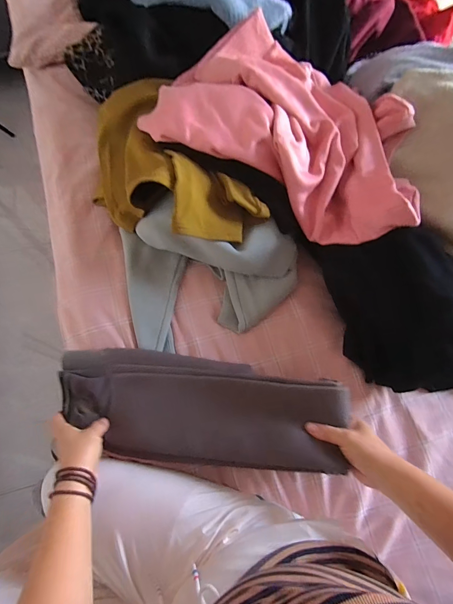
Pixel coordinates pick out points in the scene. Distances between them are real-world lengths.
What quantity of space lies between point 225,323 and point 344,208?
0.296 m

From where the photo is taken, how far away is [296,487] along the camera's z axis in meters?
0.507

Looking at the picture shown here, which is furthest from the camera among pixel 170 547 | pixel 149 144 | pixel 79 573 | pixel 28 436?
pixel 28 436

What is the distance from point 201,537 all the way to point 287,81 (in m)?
0.721

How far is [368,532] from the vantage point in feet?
1.579

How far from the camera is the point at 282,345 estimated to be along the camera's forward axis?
57.7cm

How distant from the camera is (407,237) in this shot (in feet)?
1.702

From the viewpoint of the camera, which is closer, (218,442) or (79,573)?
(79,573)

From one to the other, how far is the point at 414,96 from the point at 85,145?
62.1 centimetres

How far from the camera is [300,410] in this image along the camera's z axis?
0.474 metres

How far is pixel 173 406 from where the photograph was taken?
1.628 feet

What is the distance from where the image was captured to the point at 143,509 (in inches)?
16.52

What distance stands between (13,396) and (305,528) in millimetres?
1060

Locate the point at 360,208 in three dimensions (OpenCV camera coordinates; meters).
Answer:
(0.216, -0.147, 0.544)

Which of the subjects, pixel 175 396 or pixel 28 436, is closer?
pixel 175 396

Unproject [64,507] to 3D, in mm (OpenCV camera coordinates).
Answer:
(-196, 250, 354)

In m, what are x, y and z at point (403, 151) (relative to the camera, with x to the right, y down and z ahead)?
(0.302, -0.251, 0.585)

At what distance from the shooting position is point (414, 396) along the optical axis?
0.563 m

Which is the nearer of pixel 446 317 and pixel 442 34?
pixel 446 317

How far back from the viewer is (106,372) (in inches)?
19.92

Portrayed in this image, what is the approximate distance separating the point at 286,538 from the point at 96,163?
2.429 ft

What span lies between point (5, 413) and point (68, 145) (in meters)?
0.876

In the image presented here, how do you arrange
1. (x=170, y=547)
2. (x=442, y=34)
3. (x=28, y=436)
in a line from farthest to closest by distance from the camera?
1. (x=28, y=436)
2. (x=442, y=34)
3. (x=170, y=547)
